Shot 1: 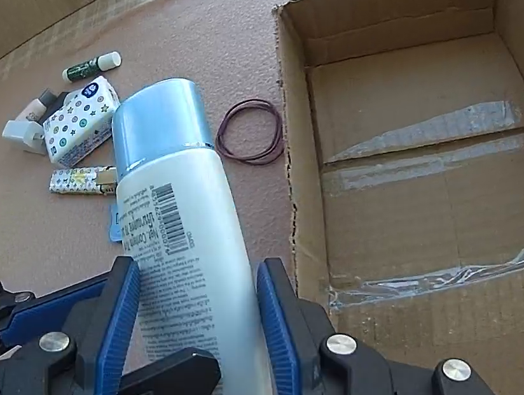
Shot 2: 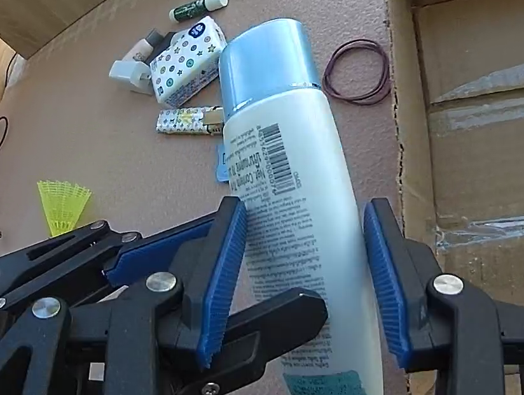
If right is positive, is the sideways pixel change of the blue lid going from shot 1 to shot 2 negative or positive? positive
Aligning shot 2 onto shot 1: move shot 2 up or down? down
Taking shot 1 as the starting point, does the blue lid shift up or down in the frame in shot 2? up
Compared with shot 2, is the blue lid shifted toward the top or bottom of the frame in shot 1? bottom
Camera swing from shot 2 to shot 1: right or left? right
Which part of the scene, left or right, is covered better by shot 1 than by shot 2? right
